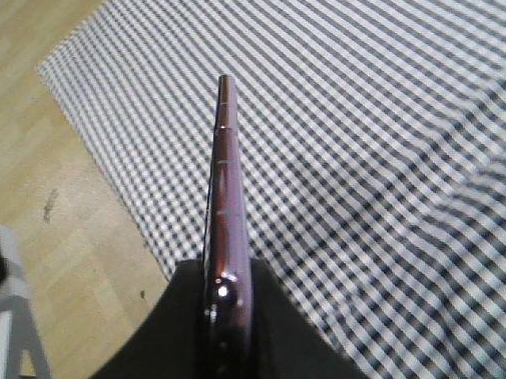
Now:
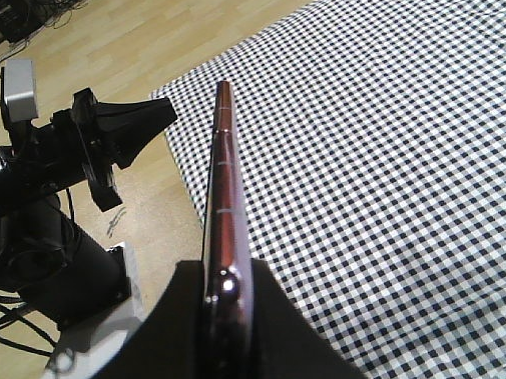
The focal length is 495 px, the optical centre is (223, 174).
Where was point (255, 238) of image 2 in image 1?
[160, 188]
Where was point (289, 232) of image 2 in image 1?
[190, 173]
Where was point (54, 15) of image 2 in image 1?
out of view
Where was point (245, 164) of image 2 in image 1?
[138, 117]
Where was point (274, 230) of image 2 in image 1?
[176, 175]
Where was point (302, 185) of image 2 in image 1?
[195, 124]
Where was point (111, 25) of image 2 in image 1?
[1, 4]
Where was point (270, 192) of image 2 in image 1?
[167, 138]
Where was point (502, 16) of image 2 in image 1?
out of view
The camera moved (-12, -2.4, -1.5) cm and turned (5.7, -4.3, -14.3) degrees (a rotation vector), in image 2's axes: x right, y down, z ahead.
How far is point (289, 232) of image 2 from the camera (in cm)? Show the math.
Same point in image 1: (190, 173)
Lens distortion: small
Without the rotation = (190, 173) rotated by (-5.7, 4.3, 14.3) degrees = (222, 218)
Shift in x = 222 - 289 = -67 px
Pixels from centre = 222 - 223 = -1 px
Depth = (focal length * move right - pixels from centre * move ahead) / shift = (495 * (-12) - (-1) * (-1.5)) / (-67) = (-5940 - 1.5) / (-67) = -5941.5 / (-67) = 88.7 cm
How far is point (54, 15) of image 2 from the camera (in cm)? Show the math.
Same point in image 1: out of view, so can't triangulate
Depth by eye ≈ 341.6 cm
